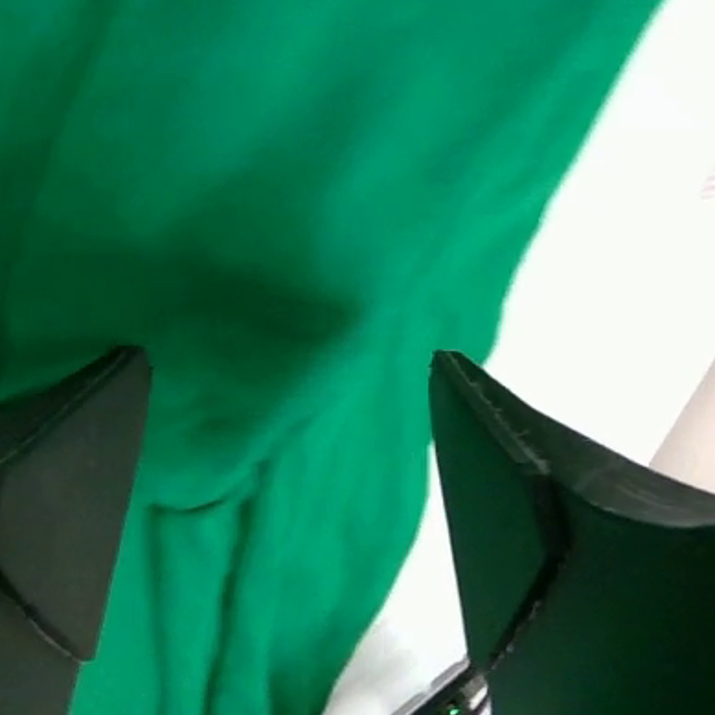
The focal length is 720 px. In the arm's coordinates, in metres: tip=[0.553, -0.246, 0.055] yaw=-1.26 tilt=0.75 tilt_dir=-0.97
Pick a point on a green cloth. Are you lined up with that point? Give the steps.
Green cloth: pixel (265, 90)
Where the gripper would land if lowered vertically: (192, 285)
Gap right in the image ~ 0.022 m
Gap up in the image ~ 0.042 m
Image right, in the arm's axes = (cos(yaw), sin(yaw)) = (cos(-1.26), sin(-1.26)) = (0.306, -0.952)
Image up, in the arm's axes = (-sin(yaw), cos(yaw)) = (0.952, 0.306)
Move = gap right * image right + gap up * image up = 0.022 * (0.306, -0.952) + 0.042 * (0.952, 0.306) = (0.047, -0.008) m
Target = tip + move = (0.553, -0.246) + (0.047, -0.008) = (0.600, -0.254) m
Distance to move = sqrt(0.047**2 + (-0.008)**2) = 0.048 m
Lined up (within 0.02 m)? 0.048 >= 0.02, so no
